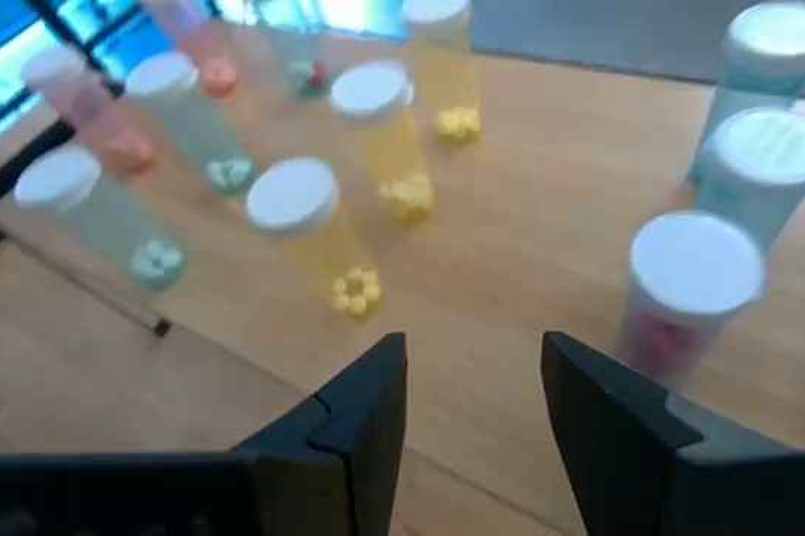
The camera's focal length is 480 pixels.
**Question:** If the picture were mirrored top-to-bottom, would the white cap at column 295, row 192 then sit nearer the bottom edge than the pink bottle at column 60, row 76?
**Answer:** no

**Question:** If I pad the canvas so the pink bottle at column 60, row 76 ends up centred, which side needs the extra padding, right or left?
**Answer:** left

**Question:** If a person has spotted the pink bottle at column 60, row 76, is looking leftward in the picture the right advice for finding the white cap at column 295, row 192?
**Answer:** no

